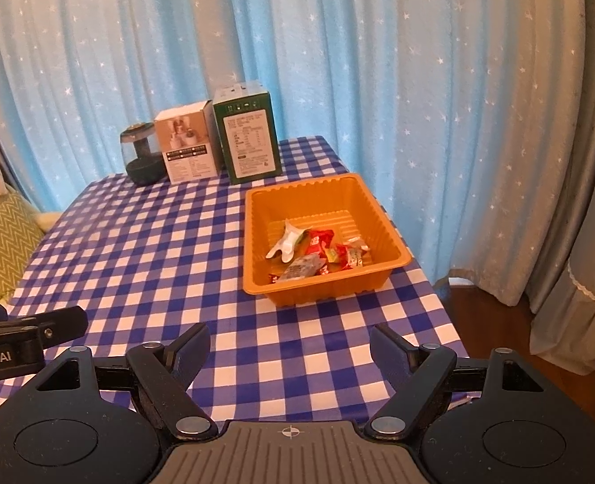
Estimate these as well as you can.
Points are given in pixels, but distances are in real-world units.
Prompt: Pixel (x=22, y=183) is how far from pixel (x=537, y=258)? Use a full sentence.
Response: Pixel (x=537, y=258) and pixel (x=22, y=183) are 96.8 inches apart.

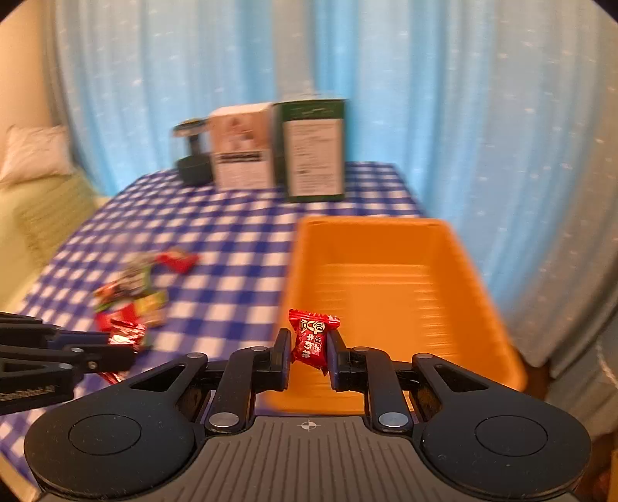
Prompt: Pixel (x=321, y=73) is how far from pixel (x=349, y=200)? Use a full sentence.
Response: Pixel (x=349, y=200) and pixel (x=321, y=73) are 16.4 inches apart.

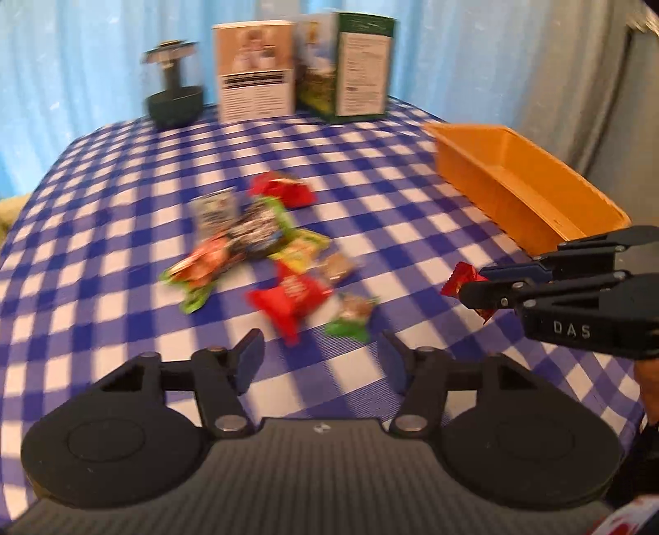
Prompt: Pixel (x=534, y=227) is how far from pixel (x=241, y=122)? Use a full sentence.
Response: Pixel (x=241, y=122) and pixel (x=534, y=227) are 18.8 inches apart.

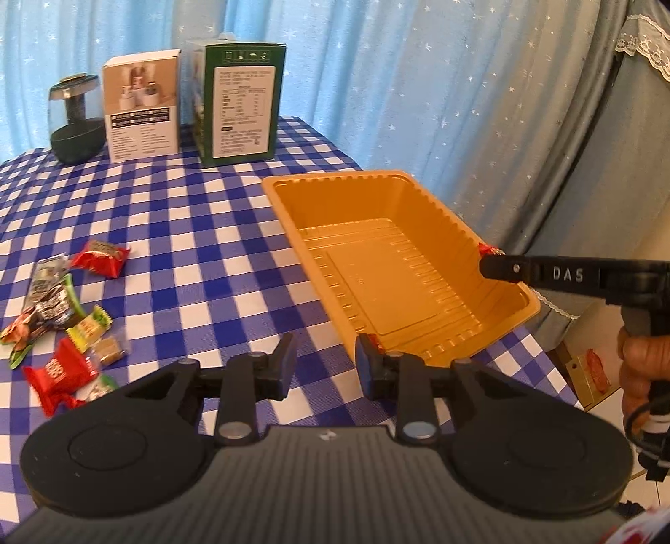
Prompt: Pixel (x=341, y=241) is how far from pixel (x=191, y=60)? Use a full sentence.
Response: Pixel (x=191, y=60) and pixel (x=341, y=241) are 16.0 inches apart.

